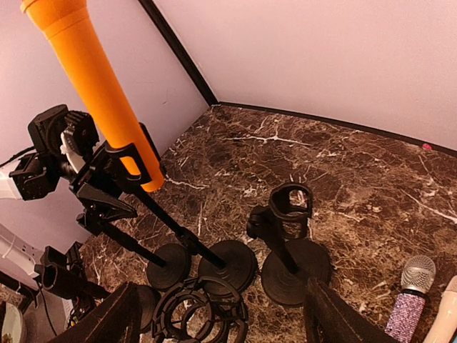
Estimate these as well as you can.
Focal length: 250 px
Which is safer from a crop that removes the top part of the photo, the orange microphone @ column 62, row 19 or the glitter mic @ column 418, row 275?
The glitter mic.
Someone ordered these by distance from the lens, farthest first: the orange microphone @ column 62, row 19, then the glitter mic @ column 418, row 275. Is that wrong or correct?
Wrong.
If a photographer sorted just the glitter mic @ column 418, row 275 and the orange microphone @ column 62, row 19 into near and far layers, would the orange microphone @ column 62, row 19 go in the foreground or the background?
The foreground.
Consider two statements: the glitter mic @ column 418, row 275 is to the right of the orange microphone @ column 62, row 19, and the glitter mic @ column 418, row 275 is to the left of the orange microphone @ column 62, row 19. Which statement fails, the first claim or the second claim?
The second claim.
In the camera image, the orange microphone @ column 62, row 19 is absent from which side of the glitter mic @ column 418, row 275: left or right?
Right.
